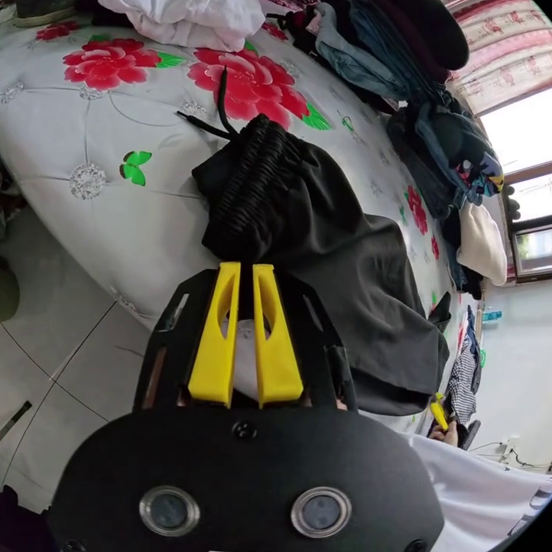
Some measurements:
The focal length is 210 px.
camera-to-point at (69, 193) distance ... 4.5 in
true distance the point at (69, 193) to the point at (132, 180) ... 2.2 in
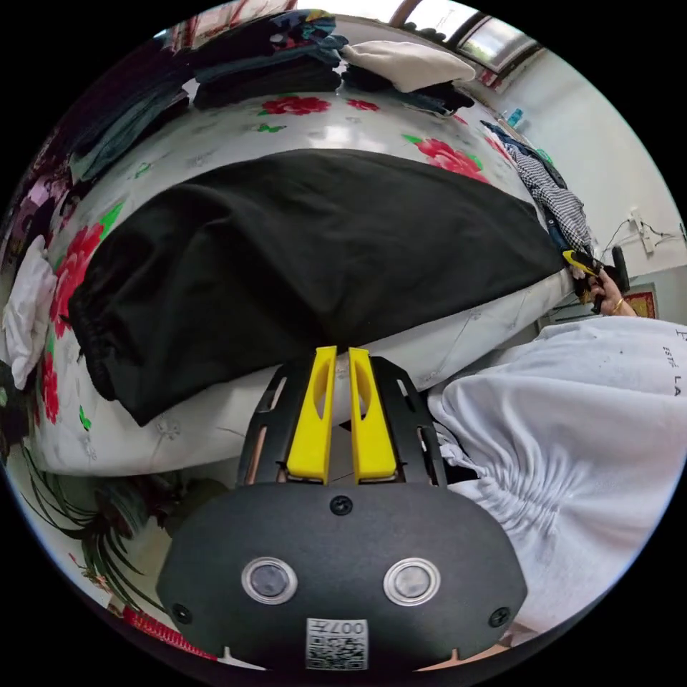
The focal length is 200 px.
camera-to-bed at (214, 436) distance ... 6.2 in
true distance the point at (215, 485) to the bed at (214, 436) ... 39.8 in
